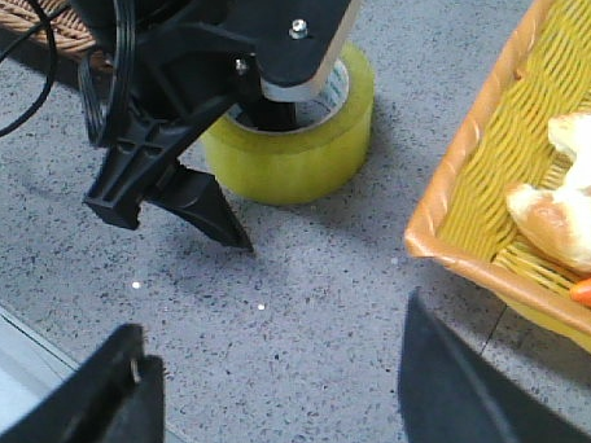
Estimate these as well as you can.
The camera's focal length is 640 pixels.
From the fingertips, the distance to the tape at pixel [298, 166] comes to 25 centimetres.
